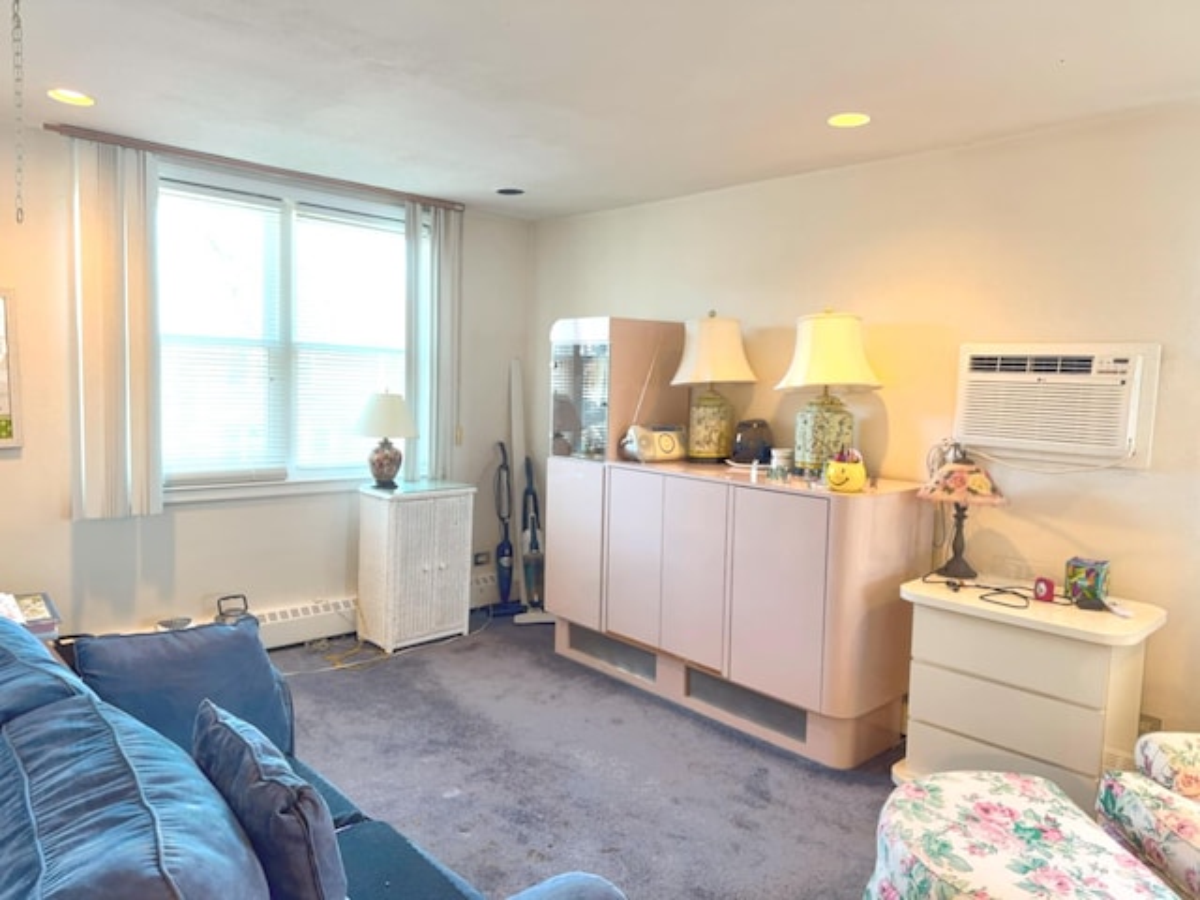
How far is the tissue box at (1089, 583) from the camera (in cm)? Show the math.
Endpoints: (1087, 558), (1087, 609)
Real span ~ 17.0 cm
Span in pixels = 609 - 558 = 51 px
Focal length ~ 810 px
Distance = focal length * real span / span in pixels = 810 * 17.0 / 51 = 270.0 cm
